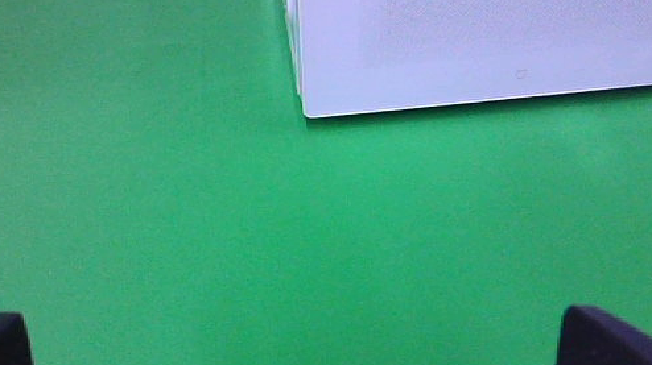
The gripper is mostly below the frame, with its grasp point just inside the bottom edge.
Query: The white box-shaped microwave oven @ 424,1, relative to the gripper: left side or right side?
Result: right
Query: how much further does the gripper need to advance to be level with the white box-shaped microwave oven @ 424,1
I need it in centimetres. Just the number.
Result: 41.0
